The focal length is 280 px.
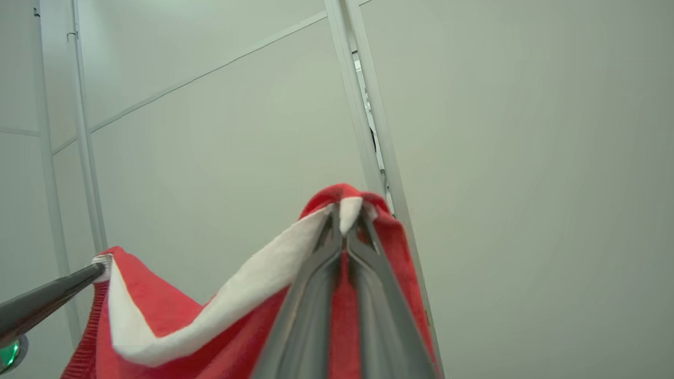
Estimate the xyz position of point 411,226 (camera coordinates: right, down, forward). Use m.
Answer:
(0.170, 0.084, 0.626)

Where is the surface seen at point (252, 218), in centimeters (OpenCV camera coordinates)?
(-22.9, 8.1, 74.5)

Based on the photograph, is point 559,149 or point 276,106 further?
point 276,106

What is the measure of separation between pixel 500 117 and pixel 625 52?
23.5 cm

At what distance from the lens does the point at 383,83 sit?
0.644 metres

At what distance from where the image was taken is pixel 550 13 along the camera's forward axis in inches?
20.54

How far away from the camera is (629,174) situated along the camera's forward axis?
49.1cm

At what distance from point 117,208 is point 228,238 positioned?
45.9 centimetres

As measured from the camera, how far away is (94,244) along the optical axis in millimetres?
908

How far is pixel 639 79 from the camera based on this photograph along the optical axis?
18.74 inches

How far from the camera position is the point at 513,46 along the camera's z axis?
1.802 ft

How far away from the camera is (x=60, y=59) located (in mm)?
976

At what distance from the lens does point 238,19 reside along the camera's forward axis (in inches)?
29.65

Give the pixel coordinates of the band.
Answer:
(230, 306)

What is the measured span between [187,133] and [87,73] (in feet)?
1.774

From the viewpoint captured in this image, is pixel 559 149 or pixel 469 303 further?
pixel 469 303

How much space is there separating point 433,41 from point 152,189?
89.5cm

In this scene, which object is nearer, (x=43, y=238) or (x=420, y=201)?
(x=420, y=201)
